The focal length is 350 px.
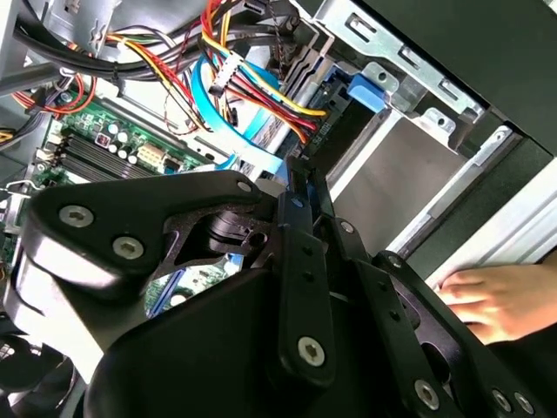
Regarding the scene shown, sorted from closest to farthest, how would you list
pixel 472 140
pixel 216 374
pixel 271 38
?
pixel 216 374, pixel 472 140, pixel 271 38

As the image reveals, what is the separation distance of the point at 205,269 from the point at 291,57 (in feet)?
0.751

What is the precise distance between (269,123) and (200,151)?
118 millimetres

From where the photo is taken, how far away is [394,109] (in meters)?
0.156

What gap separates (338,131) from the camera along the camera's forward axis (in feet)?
0.532

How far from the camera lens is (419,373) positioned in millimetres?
70

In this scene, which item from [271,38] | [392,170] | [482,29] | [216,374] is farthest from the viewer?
[392,170]

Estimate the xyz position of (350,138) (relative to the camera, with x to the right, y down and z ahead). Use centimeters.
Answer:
(3.5, -3.3, 16.4)

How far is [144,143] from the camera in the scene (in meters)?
0.300

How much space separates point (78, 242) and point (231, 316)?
33 millimetres

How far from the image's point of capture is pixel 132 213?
0.078 meters

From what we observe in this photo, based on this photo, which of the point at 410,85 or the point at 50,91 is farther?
the point at 50,91

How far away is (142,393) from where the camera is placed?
2.08 inches

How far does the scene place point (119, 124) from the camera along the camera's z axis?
290 mm

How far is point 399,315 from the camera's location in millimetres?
86

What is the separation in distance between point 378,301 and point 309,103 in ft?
0.348

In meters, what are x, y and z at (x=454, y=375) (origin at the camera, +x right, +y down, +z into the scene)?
(0.047, 0.044, 0.090)

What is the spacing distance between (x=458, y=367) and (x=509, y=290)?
0.372 m

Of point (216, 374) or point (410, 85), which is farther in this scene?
point (410, 85)

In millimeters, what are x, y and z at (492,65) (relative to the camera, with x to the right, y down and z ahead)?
(83, -55, 132)

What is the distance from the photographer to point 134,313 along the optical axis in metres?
0.071

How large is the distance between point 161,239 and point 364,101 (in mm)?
108
